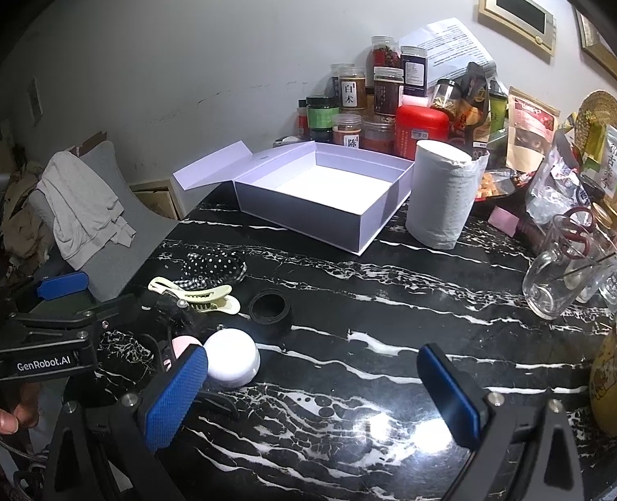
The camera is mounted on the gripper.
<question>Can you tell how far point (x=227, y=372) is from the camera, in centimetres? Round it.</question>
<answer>Around 17 cm.</answer>
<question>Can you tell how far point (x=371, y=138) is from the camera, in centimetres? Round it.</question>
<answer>Around 46 cm.</answer>
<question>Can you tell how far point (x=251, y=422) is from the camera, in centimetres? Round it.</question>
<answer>Around 17 cm.</answer>
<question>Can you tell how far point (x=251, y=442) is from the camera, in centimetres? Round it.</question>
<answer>Around 15 cm.</answer>
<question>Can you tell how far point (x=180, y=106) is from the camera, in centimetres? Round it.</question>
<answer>Around 68 cm.</answer>
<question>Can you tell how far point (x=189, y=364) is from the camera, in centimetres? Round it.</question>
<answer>Around 9 cm.</answer>
